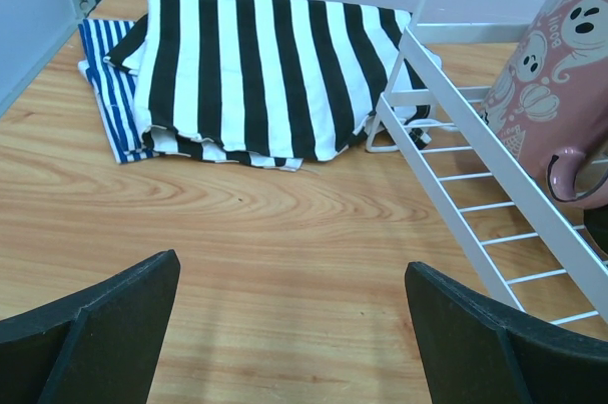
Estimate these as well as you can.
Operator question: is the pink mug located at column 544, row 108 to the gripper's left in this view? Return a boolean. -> False
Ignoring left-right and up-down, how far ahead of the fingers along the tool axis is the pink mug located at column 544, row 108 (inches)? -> 5.0 inches
